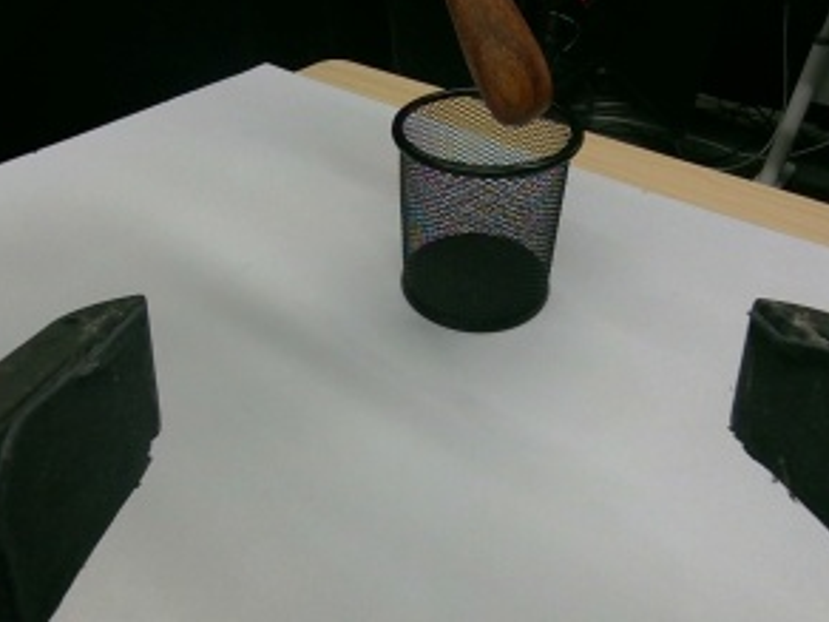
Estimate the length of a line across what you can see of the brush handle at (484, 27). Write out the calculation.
Physical size ~ 2.3 cm
Edges: (461, 39), (517, 11)
Apparent size = sqrt((517 - 461)**2 + (39 - 11)**2) = 63 px
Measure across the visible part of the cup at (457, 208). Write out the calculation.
Physical size ~ 7.7 cm
Edges: (402, 199), (559, 227)
Apparent size = sqrt((559 - 402)**2 + (227 - 199)**2) = 159 px
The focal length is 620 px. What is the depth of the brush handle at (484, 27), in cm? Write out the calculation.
Depth = focal length * physical size / apparent size = 620 * 2.3 / 63 = 22.6 cm
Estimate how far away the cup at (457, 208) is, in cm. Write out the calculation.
Depth = focal length * physical size / apparent size = 620 * 7.7 / 159 = 30.0 cm
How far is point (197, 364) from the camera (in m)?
0.310
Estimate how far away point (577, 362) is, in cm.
30.5
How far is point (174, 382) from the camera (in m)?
0.301
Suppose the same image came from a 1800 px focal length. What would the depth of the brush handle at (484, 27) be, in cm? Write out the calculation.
Depth = focal length * physical size / apparent size = 1800 * 2.3 / 63 = 65.7 cm
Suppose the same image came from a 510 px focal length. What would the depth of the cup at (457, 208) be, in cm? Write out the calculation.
Depth = focal length * physical size / apparent size = 510 * 7.7 / 159 = 24.7 cm
